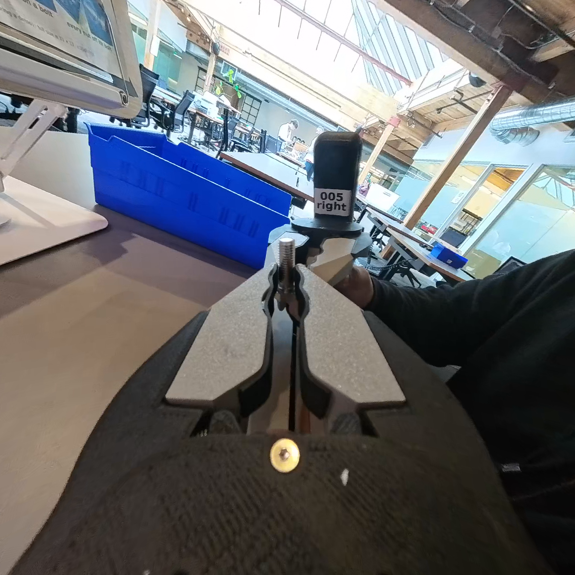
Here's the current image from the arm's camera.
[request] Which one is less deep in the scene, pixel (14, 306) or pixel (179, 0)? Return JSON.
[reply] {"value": "pixel (14, 306)"}
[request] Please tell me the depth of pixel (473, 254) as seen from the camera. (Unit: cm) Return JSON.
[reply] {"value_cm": 430.1}
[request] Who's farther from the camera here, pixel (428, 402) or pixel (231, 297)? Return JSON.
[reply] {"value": "pixel (231, 297)"}
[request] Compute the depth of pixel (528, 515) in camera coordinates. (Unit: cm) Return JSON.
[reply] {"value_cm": 22.0}
